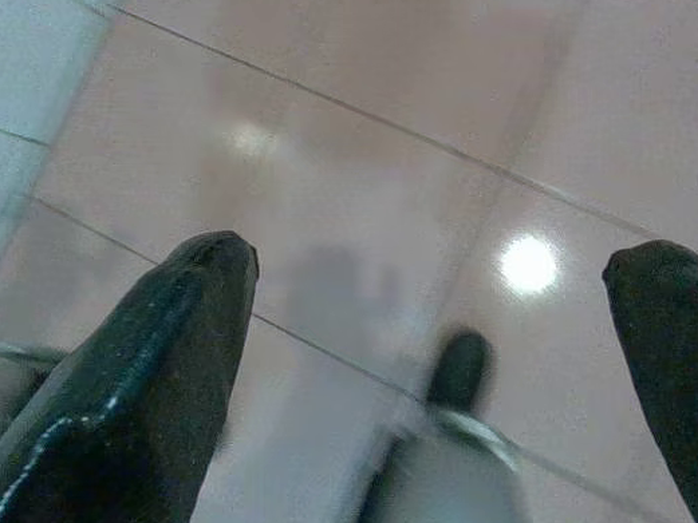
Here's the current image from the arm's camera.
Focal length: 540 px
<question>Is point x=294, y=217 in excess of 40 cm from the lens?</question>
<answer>yes</answer>
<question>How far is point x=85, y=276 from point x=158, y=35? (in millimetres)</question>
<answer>337 mm</answer>
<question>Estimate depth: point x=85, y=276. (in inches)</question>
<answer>28.7 in</answer>
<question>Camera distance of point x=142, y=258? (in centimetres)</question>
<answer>71.1 cm</answer>
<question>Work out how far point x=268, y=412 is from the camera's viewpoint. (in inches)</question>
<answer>27.1 in</answer>
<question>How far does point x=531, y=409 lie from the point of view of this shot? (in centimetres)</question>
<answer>63.6 cm</answer>
